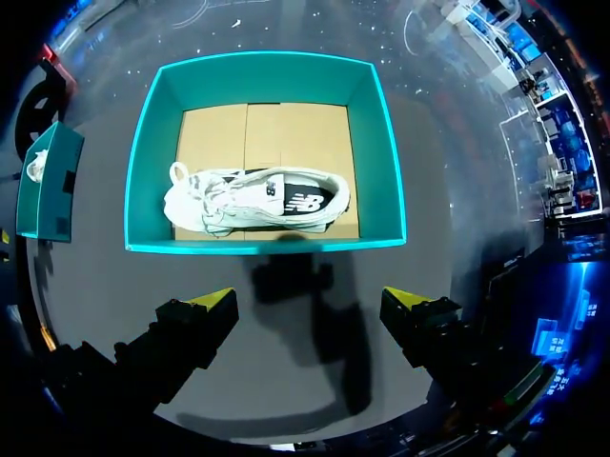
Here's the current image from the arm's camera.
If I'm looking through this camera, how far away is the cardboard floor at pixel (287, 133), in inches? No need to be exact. About 14 in
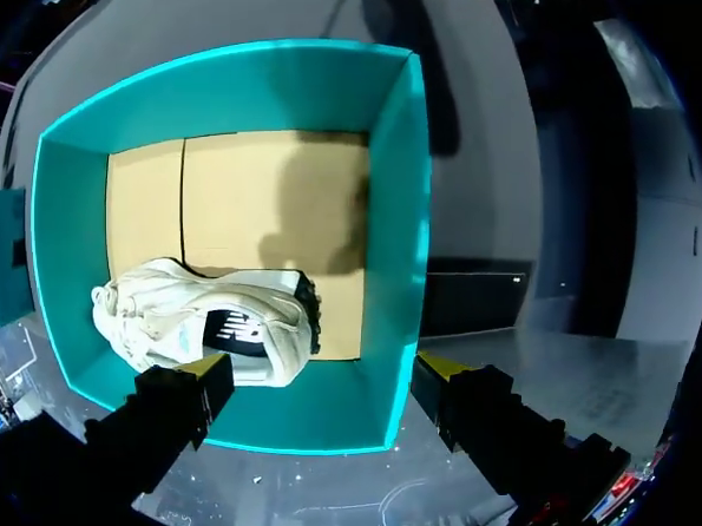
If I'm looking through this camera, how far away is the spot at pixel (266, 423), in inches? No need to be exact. About 7 in
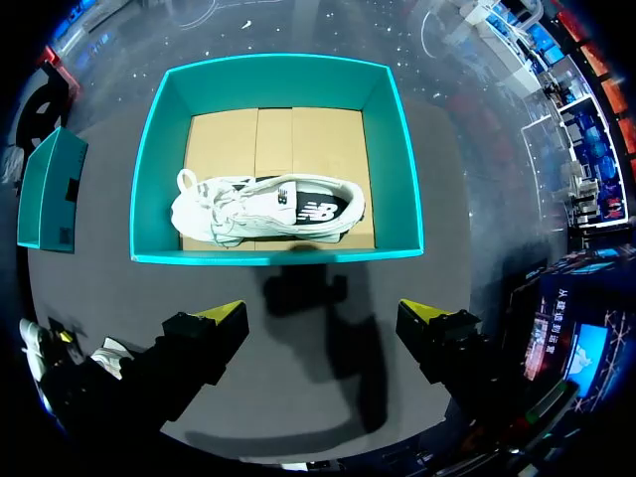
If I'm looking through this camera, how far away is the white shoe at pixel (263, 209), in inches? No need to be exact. About 10 in
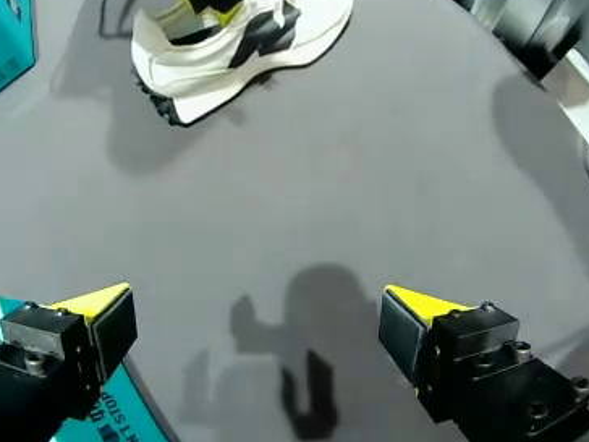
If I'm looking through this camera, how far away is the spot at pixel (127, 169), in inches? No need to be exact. About 13 in
